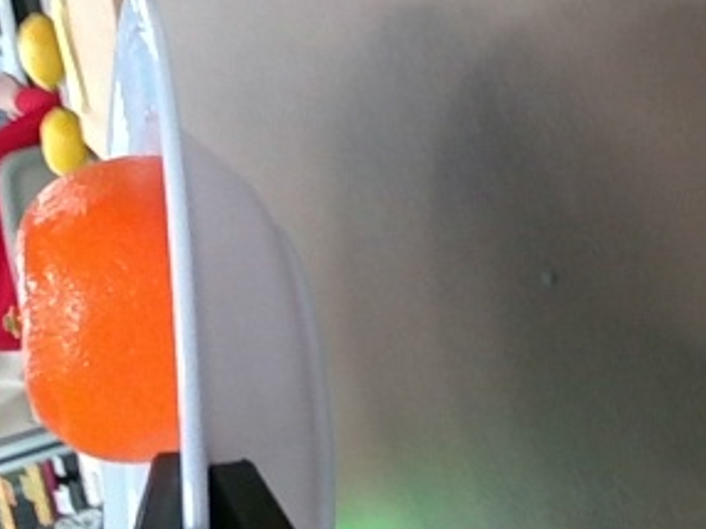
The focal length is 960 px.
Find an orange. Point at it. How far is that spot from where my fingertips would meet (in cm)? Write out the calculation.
Where the fingertips would meet: pixel (219, 503), depth ~ 16.4 cm
Orange: pixel (92, 273), depth ~ 21.1 cm
Forward = object depth - fingertip depth = 21.1 - 16.4 = 4.7 cm
Right of the fingertips ~ -3.1 cm
Down from the fingertips ~ -3.4 cm
Straight-line distance = sqrt(forward**2 + right**2 + down**2) = sqrt(4.7**2 + (-3.1)**2 + (-3.4)**2) = 6.6 cm
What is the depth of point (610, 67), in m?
0.22
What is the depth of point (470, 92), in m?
0.28
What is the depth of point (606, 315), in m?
0.24
